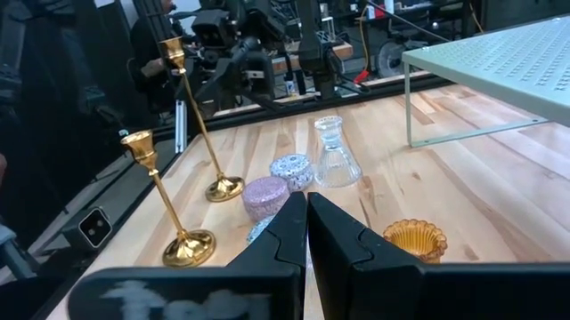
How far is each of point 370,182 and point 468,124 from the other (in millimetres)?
236

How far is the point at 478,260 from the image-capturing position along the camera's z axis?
0.265m

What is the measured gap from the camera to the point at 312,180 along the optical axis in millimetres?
439

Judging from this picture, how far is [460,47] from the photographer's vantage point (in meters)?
0.369

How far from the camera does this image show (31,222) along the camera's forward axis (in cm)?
220.9

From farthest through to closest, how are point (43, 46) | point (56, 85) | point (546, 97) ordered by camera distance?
point (56, 85)
point (43, 46)
point (546, 97)

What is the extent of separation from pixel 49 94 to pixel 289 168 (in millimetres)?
3088

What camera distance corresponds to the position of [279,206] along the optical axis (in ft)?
1.216

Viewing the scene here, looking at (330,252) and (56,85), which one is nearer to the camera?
(330,252)

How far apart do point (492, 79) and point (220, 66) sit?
0.321m

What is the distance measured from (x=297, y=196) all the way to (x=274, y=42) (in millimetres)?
448

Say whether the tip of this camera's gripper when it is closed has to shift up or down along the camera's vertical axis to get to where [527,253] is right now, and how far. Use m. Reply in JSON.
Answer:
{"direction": "down", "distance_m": 0.068}

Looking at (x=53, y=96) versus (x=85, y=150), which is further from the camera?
(x=85, y=150)

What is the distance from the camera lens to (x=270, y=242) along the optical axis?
0.068 metres

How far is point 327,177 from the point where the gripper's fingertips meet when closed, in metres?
0.319

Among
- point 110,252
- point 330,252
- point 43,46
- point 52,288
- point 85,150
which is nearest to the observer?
point 330,252

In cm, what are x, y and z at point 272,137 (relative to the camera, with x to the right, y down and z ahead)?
(-2.8, -4.8, 64.9)

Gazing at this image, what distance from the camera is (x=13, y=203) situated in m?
2.110

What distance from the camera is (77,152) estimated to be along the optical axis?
281.4 cm

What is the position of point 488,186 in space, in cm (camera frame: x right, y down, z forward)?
(24.8, 3.4, 35.0)

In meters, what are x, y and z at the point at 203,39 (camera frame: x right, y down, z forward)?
(-0.122, -0.179, 0.434)

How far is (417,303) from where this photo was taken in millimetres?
38

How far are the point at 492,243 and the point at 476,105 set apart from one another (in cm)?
38.2

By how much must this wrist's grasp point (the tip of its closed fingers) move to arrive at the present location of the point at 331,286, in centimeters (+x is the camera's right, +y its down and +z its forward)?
(0.2, 1.5, -3.3)

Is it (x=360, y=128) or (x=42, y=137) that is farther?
(x=42, y=137)

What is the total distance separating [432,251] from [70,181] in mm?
3240

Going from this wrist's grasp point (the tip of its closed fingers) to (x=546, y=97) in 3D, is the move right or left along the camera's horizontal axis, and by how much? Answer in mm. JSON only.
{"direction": "right", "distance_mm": 159}
